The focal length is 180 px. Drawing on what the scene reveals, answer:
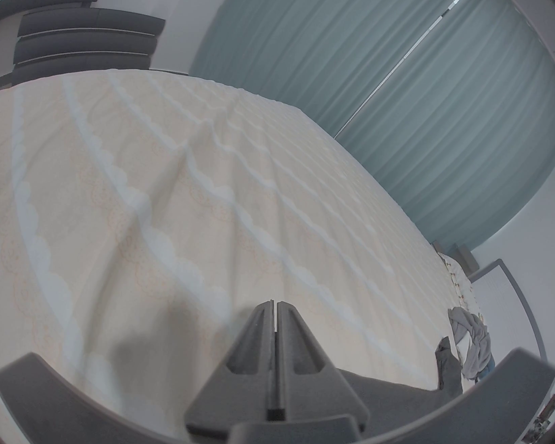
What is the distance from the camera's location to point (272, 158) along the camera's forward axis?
0.279 metres

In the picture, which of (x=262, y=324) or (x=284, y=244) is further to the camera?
(x=284, y=244)

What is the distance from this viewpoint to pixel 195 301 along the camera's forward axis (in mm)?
97

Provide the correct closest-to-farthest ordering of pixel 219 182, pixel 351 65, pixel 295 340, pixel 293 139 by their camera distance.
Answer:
pixel 295 340 → pixel 219 182 → pixel 293 139 → pixel 351 65

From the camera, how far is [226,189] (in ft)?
0.560

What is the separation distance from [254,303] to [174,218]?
8.7 centimetres

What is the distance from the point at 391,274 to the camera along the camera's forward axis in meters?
0.282

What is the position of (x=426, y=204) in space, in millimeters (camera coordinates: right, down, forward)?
(1237, -139, 1184)

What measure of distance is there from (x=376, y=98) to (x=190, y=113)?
1.352 meters

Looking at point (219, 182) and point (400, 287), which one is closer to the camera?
point (219, 182)

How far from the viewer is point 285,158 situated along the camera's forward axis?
1.020 ft

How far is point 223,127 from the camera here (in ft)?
0.823

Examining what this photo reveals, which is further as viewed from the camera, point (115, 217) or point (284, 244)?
point (284, 244)

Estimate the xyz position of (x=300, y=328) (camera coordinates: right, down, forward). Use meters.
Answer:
(0.011, 0.048, 0.071)

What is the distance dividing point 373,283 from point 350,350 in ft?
0.386

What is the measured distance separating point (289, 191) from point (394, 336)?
250 millimetres

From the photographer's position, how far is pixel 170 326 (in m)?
0.080

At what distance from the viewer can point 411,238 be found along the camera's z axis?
0.609 meters

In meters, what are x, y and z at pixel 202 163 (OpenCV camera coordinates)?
(-0.081, -0.062, 0.173)

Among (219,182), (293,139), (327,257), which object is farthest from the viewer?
(293,139)

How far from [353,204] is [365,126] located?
1091 mm

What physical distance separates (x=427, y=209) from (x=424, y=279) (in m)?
1.161

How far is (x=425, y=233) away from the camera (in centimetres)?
129.6
